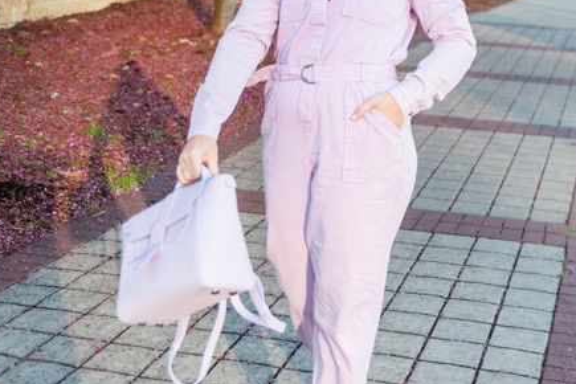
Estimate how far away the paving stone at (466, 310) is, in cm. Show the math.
Opposite edges: (443, 309), (494, 316)
Actual span ≈ 23.4 cm
Span in the image = √((494 - 443)² + (316 - 309)²) = 51 px
Focal length ≈ 1080 px
Distance from the camera = focal length × actual span / span in the image = 1080 × 23.4 / 51 = 495.5 cm
